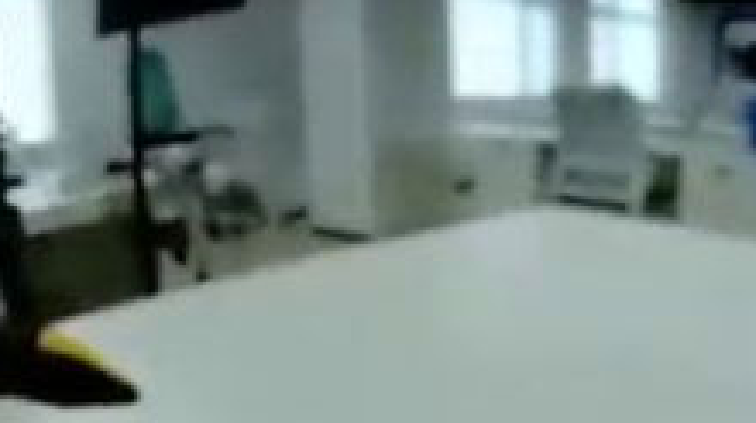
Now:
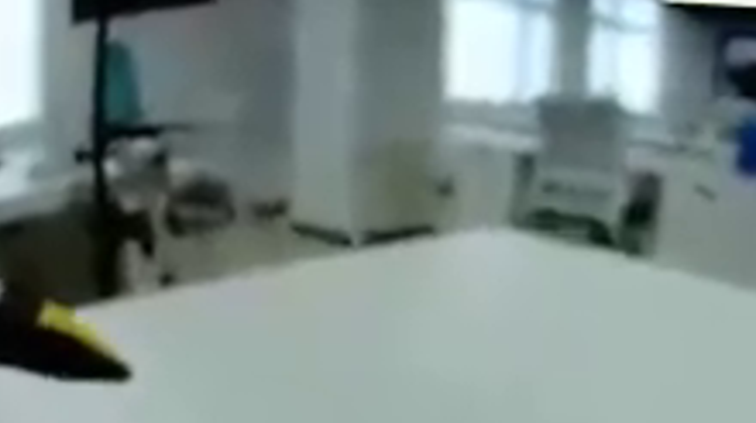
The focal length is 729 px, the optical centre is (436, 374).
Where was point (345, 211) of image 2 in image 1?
[366, 211]
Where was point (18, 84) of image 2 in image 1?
[38, 103]
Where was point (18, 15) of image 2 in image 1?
[32, 35]
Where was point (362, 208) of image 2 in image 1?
[382, 207]
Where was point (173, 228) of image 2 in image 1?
[211, 233]
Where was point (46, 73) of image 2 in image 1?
[65, 91]
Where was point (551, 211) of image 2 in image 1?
[574, 197]
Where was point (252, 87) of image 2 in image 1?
[265, 95]
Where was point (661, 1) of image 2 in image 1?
out of view
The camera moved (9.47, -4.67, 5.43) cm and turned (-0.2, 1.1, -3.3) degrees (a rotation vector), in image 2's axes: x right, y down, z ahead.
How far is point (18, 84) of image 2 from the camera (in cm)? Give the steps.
Same point in image 1: (38, 103)
Lens distortion: too large to triangulate
Estimated depth ≈ 330.4 cm
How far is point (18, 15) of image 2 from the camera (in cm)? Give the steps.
Same point in image 1: (32, 35)
Lens distortion: too large to triangulate
Estimated depth ≈ 318.5 cm
